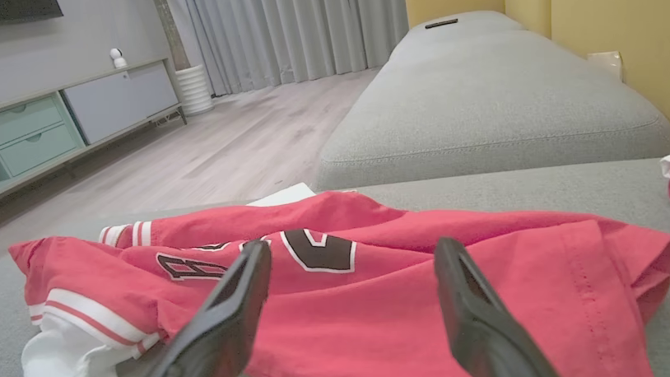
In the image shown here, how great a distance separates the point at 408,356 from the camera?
0.199m

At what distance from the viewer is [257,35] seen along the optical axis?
13.004 ft

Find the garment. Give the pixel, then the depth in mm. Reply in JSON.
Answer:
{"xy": [395, 318], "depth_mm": 214}

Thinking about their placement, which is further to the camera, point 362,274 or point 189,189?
point 189,189

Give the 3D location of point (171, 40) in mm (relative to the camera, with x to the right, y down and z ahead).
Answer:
(-1357, -1223, 3494)

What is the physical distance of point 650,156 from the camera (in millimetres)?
543

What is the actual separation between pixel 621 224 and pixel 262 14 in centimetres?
408.4

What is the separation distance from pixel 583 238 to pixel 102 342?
0.895 ft

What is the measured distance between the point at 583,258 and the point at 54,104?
102.81 inches

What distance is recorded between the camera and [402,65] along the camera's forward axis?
123.2 cm

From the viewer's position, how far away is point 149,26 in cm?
346.2

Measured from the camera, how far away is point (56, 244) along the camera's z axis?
1.008 ft

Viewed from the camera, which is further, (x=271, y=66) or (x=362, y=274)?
(x=271, y=66)

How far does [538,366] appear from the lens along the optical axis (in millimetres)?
65

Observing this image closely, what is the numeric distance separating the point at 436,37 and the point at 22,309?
1.610m

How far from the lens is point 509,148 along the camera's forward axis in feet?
1.922

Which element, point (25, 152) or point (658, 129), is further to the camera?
point (25, 152)

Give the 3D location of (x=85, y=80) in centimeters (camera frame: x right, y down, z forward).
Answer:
(-143.4, -61.9, 239.7)
